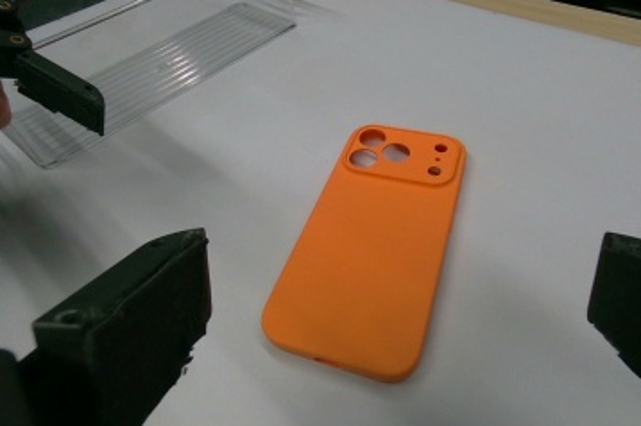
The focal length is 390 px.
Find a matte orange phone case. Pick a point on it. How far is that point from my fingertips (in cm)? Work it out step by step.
Where the fingertips would meet: at (390, 233), depth ≈ 11.2 cm
Matte orange phone case: at (371, 256), depth ≈ 19.4 cm
Ahead = object depth − fingertip depth = 19.4 − 11.2 = 8.2 cm
Right of the fingertips ≈ -0.3 cm
Down from the fingertips ≈ 1.6 cm
Total distance = √(ahead² + right² + down²) = √(8.2² + (-0.3)² + 1.6²) = 8.4 cm
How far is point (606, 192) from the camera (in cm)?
21.9
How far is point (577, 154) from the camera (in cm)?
23.9
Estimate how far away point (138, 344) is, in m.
0.063
